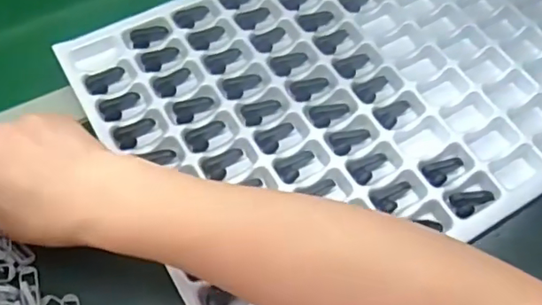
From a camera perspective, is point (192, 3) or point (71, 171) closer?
point (71, 171)

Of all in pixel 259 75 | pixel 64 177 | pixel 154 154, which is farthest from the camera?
pixel 259 75

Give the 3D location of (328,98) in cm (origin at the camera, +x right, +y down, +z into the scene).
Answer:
(5.0, -4.9, 49.1)

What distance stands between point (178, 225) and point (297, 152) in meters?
0.149

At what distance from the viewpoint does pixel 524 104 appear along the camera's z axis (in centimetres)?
49.4

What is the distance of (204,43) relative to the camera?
1.676 feet

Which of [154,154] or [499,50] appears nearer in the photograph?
[154,154]

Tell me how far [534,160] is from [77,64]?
0.407 meters

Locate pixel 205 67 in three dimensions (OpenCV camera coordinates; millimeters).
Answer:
(-60, -77, 487)

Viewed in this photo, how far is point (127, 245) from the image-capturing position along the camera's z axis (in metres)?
0.342

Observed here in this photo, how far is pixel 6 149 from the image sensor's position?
34.7 centimetres

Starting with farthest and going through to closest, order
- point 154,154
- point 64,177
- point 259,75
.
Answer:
point 259,75 → point 154,154 → point 64,177

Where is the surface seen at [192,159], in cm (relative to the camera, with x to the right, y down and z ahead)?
(-6.5, 0.5, 44.5)

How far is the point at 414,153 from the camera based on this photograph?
46.2cm

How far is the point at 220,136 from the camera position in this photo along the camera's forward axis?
0.465 metres

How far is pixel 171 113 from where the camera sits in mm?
467

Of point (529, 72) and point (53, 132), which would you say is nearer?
point (53, 132)

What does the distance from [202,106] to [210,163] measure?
0.200 feet

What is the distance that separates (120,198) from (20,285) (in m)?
0.121

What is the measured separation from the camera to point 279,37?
1.694ft

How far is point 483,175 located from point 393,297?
0.198m

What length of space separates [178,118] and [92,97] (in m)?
0.075

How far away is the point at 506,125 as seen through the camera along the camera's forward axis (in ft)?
1.575
